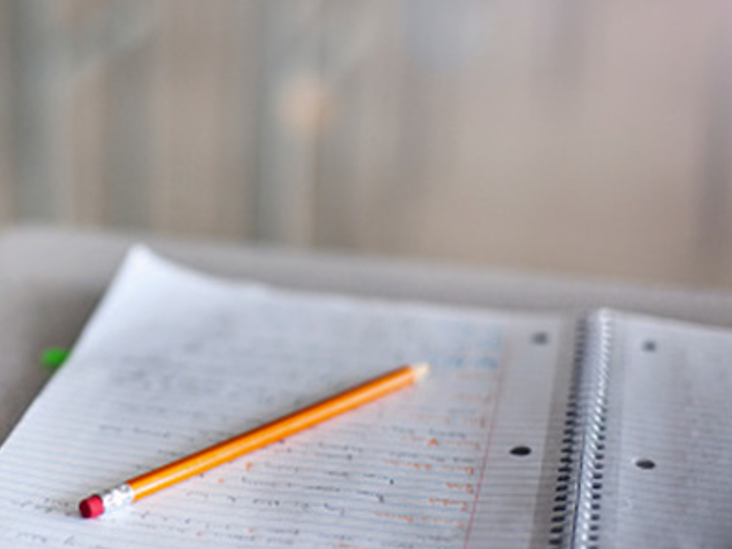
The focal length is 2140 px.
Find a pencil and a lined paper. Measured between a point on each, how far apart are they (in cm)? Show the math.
Pencil: at (250, 442), depth ≈ 75.2 cm
Lined paper: at (298, 494), depth ≈ 72.4 cm
Difference across the image ≈ 2.2 cm
Depth difference = 75.2 − 72.4 = 2.8 cm
Straight-line distance = √(difference across the image² + depth difference²) = √(2.2² + 2.8²) = 3.6 cm
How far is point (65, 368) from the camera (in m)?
0.822
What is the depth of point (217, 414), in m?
0.783
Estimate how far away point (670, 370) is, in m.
0.799
